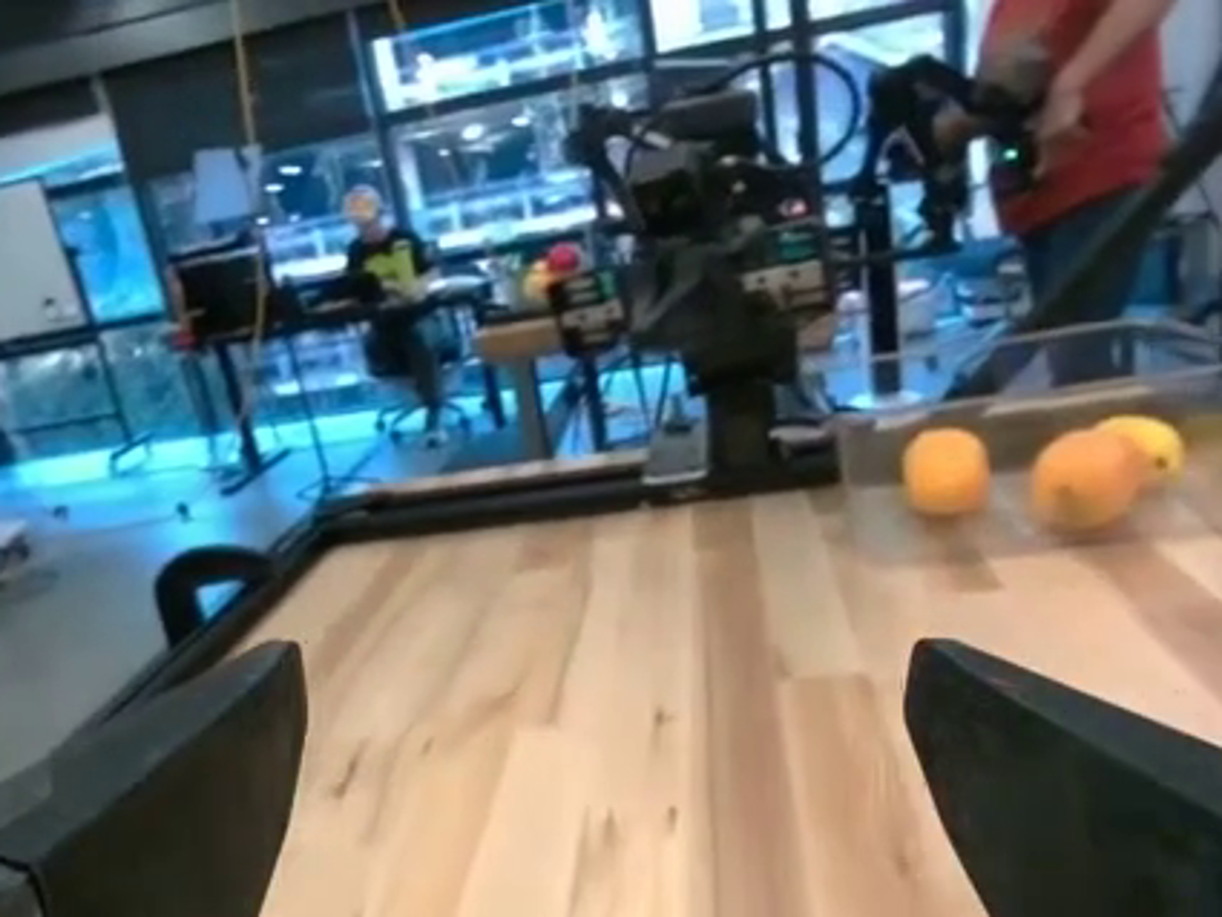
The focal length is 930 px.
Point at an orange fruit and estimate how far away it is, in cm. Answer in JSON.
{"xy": [944, 458], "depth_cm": 55.6}
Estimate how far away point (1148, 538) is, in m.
0.55
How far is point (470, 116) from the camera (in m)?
4.24
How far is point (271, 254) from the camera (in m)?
4.32
